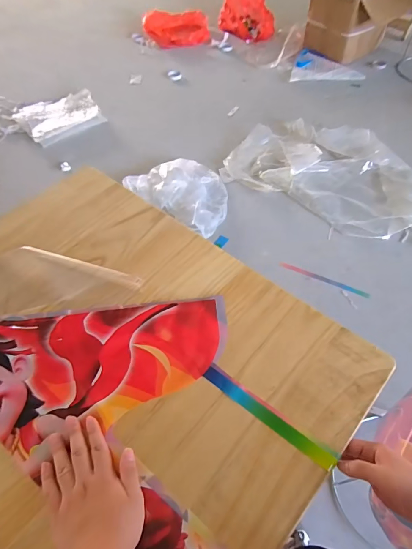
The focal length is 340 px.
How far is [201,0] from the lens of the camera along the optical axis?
7.951 ft

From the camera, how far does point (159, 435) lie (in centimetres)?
45.4

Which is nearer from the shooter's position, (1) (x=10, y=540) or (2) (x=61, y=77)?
(1) (x=10, y=540)

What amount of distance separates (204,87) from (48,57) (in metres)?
1.004

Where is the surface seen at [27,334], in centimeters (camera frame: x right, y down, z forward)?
(-28.9, 10.1, 56.0)

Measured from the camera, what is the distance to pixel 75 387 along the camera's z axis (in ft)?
1.639

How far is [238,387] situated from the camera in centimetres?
48.3

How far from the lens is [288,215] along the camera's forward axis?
1.337m

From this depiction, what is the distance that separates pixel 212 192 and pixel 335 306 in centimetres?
70.1

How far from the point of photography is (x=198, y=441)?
44.4 centimetres

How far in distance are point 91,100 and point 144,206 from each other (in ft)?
4.572

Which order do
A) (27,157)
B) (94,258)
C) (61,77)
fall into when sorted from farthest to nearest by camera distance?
(61,77) → (27,157) → (94,258)

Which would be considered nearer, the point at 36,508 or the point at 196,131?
the point at 36,508

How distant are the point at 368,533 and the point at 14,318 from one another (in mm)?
936

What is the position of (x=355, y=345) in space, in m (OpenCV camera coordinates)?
(0.238, 0.113, 0.509)

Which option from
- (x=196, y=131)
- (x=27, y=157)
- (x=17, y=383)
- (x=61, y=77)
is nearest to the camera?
(x=17, y=383)

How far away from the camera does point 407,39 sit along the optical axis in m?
1.880

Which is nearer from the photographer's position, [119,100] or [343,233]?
[343,233]

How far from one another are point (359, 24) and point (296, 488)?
2152mm

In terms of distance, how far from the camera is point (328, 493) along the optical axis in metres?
0.804

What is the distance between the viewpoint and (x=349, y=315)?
3.652ft

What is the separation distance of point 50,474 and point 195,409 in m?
0.202

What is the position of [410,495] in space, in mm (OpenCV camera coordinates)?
(245, 265, 358)
